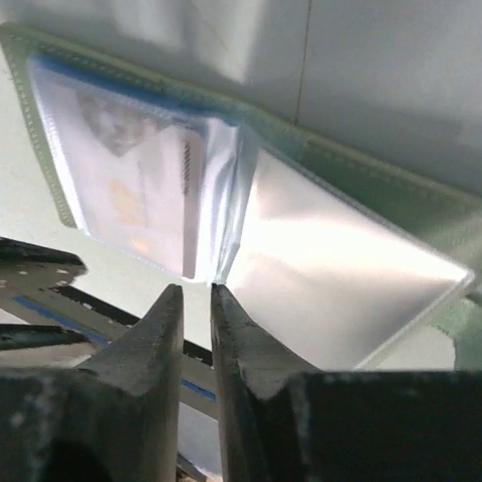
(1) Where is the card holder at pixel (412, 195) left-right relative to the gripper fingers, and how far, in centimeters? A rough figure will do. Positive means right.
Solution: +5
